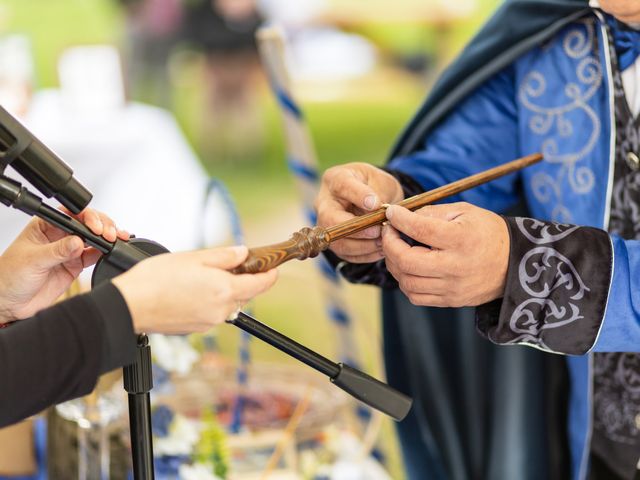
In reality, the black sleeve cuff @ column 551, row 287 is 0.13 meters wide.
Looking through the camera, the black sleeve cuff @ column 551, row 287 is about 1.39 meters away.
